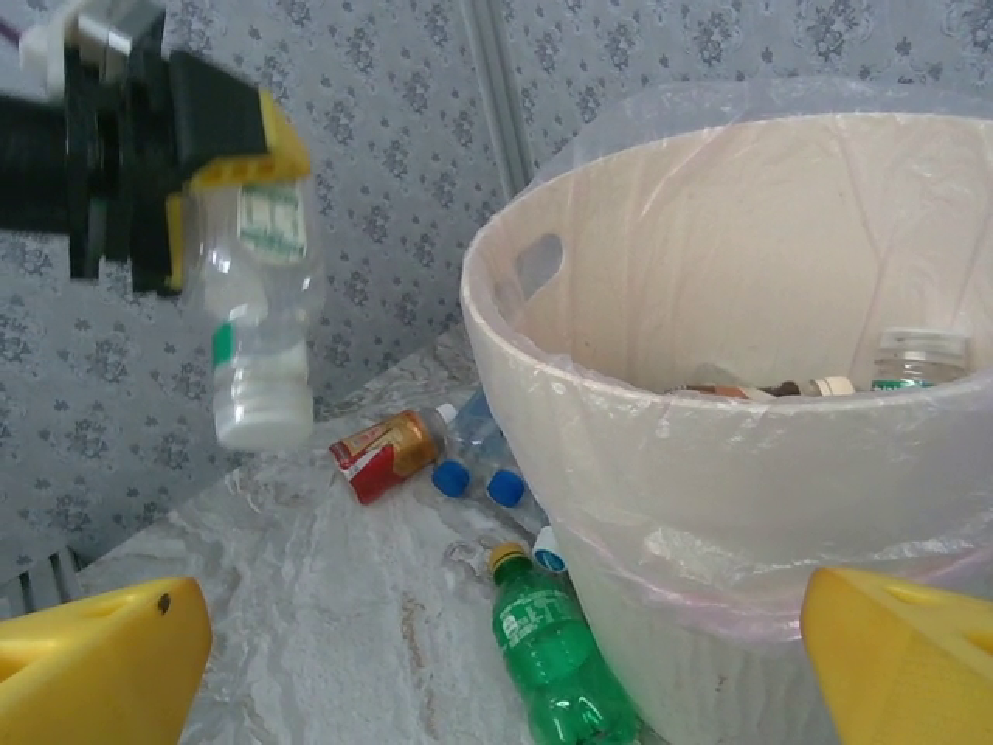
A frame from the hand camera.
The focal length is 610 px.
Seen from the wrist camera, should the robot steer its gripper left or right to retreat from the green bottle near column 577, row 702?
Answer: Left
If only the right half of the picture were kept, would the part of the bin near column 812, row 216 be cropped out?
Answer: No
